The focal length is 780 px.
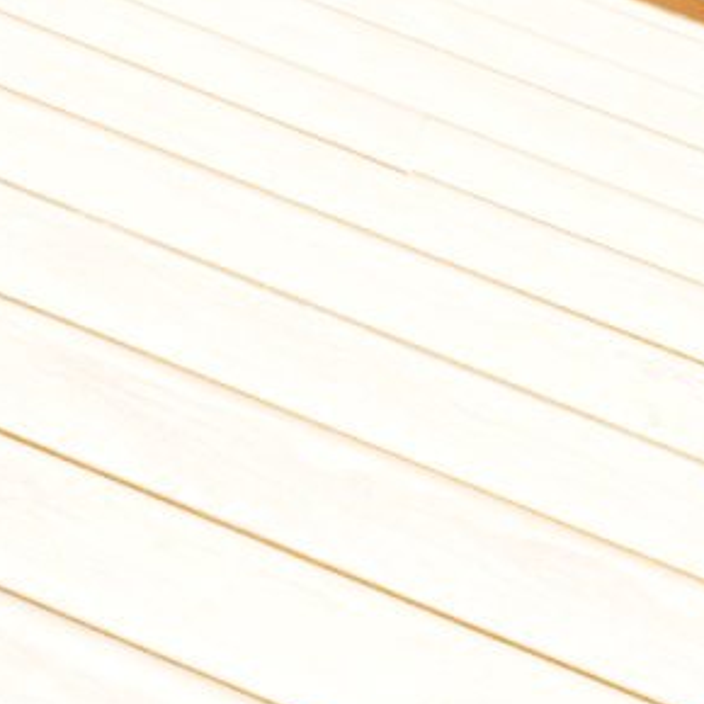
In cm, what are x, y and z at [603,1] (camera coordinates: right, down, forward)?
(54, -76, 166)

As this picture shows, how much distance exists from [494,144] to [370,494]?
68 centimetres

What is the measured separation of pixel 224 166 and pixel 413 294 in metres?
0.37

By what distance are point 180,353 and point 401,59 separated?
29.0 inches

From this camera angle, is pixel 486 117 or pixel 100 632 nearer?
pixel 100 632

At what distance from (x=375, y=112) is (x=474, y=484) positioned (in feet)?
2.14

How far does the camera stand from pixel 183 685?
3.03 feet

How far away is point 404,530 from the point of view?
42.1 inches

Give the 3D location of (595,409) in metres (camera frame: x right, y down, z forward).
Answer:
(0.35, 0.07, 1.23)

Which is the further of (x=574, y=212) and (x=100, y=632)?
(x=574, y=212)

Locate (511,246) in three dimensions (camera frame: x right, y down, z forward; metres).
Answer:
(0.26, -0.18, 1.31)

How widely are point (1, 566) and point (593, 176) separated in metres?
1.14

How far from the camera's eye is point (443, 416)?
45.3 inches

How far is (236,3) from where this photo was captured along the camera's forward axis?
1373mm

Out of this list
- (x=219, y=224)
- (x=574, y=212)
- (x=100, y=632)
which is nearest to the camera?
(x=100, y=632)

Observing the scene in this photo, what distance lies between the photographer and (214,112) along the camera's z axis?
126 centimetres

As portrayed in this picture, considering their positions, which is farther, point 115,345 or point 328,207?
point 328,207

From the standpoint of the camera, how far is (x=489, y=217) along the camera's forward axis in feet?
4.34

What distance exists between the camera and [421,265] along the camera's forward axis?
1245mm

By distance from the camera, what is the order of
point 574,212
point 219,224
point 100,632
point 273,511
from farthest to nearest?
point 574,212 → point 219,224 → point 273,511 → point 100,632

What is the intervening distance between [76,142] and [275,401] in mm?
521

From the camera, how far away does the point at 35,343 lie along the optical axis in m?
1.02

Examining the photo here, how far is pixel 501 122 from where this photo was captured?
1423mm
